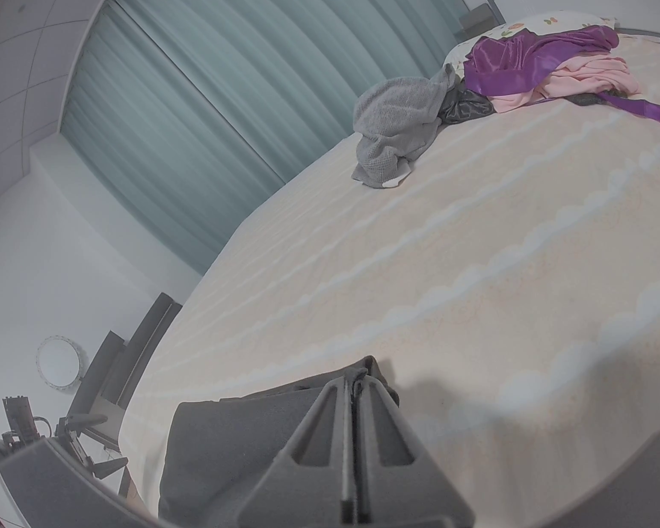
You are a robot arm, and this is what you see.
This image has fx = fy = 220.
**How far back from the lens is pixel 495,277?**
Around 5 inches.

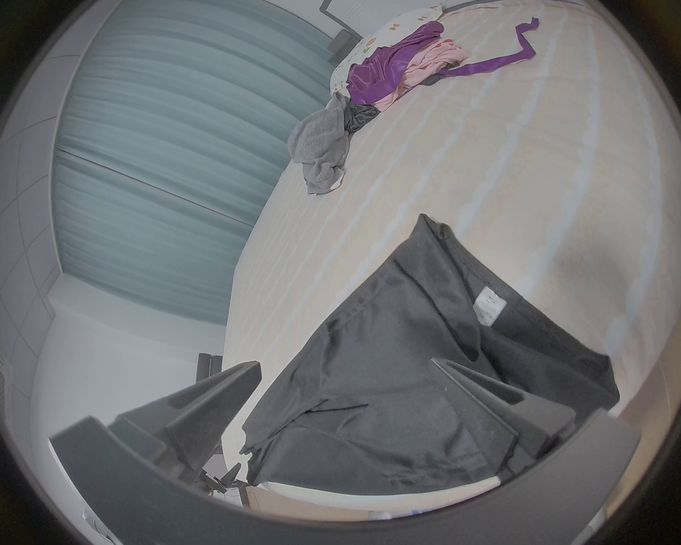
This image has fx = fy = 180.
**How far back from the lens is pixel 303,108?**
Around 43 inches.

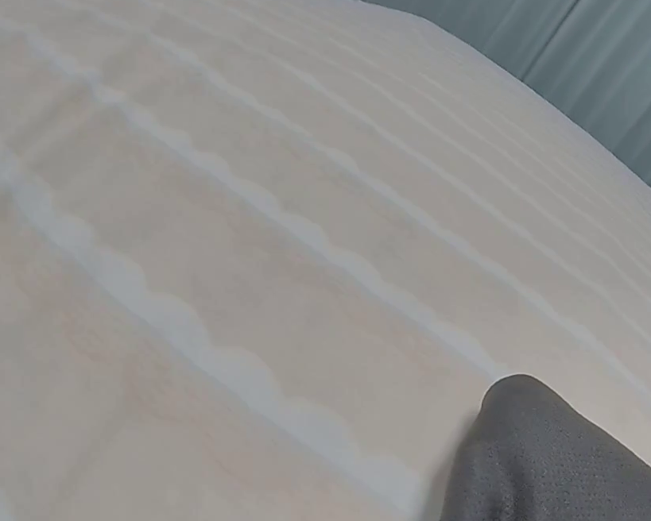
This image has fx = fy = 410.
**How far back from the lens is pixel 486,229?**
Around 10 inches.

